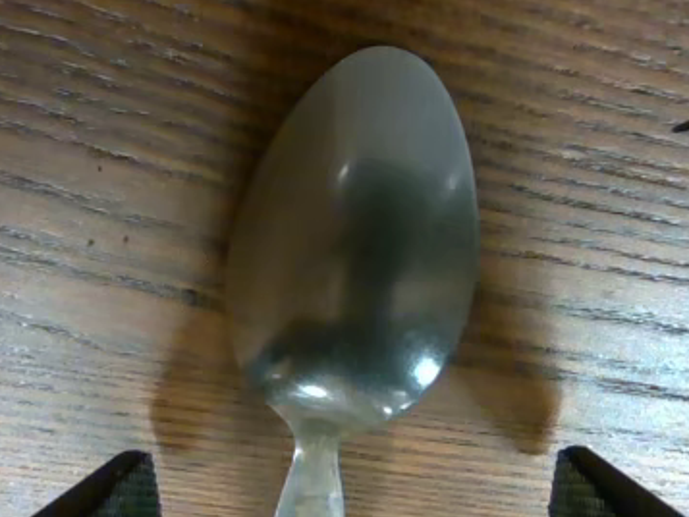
<question>Can you tell how far the point at (560, 18) is from the camera?</question>
<answer>6.8 centimeters.</answer>
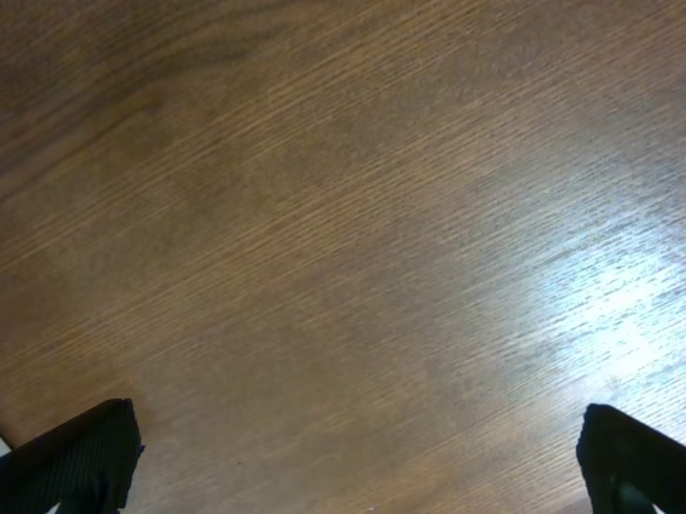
<question>Can you tell how far the point at (5, 107) is from the camera?</question>
<answer>21.1 centimeters.</answer>
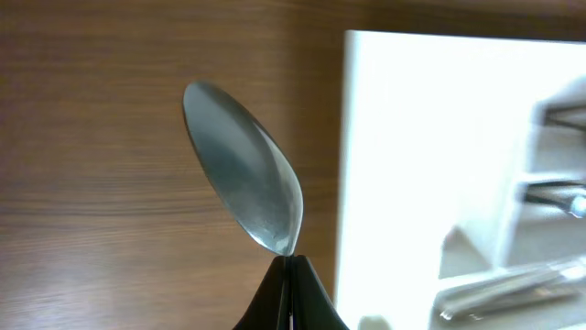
<question>Can you tell how far the point at (501, 149) is from the camera?</question>
<answer>30.1 centimeters.</answer>
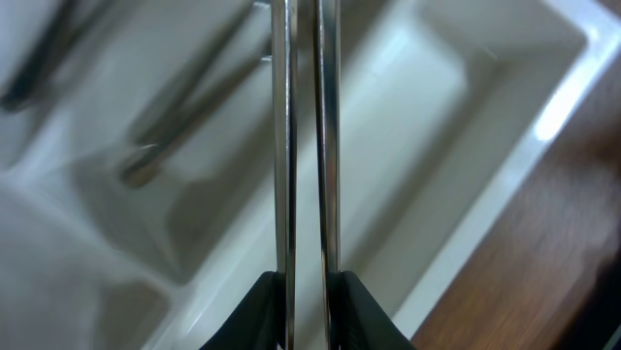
<question>Can you tell how far the point at (25, 61) is from the camera?</question>
<answer>19.2 centimeters.</answer>
